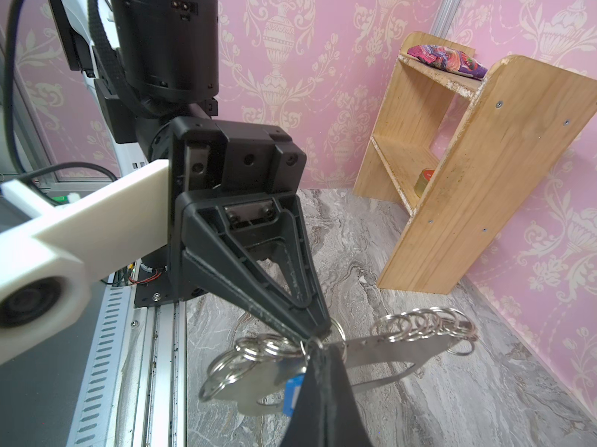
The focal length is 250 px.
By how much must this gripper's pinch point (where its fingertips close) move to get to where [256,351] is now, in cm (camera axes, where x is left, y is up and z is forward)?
(2.7, -0.4, 1.9)

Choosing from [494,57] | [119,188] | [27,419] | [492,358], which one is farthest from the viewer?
[494,57]

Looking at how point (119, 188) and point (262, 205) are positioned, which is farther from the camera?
point (262, 205)

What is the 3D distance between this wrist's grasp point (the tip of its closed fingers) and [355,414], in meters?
0.031

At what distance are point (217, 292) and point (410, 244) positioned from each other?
0.472 meters

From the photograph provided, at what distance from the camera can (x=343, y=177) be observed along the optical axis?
976 mm

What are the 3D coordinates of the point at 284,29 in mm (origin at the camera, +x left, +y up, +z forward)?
(33, 462, 635)

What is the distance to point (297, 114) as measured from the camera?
2.550 feet

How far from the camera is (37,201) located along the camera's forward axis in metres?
0.106

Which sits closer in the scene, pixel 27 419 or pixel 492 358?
pixel 27 419

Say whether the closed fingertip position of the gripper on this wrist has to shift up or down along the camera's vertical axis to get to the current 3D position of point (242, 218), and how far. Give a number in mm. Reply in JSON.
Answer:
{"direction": "up", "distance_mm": 51}

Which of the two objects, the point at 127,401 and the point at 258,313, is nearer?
the point at 258,313

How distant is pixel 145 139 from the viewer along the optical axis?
194mm

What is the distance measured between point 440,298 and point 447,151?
381 mm

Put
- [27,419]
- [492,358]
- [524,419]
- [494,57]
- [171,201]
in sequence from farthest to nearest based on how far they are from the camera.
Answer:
[494,57] → [492,358] → [524,419] → [27,419] → [171,201]

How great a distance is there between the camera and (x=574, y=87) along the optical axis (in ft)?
1.055

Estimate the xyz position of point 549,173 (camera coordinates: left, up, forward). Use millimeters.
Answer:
(-560, 104, 502)

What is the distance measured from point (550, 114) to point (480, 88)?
0.421 feet

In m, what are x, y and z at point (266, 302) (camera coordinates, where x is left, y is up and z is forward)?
(0.014, -0.033, 0.117)

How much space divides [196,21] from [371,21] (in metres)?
0.722

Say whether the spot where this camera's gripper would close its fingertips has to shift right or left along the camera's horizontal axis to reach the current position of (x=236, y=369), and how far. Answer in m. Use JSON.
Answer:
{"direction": "left", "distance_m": 0.036}

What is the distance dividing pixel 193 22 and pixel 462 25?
34.00 inches

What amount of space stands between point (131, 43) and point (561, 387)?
842 millimetres

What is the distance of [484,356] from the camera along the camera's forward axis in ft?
1.676

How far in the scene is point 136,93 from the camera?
0.572ft

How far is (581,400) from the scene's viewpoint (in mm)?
468

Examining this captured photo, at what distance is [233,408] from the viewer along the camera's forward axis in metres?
0.395
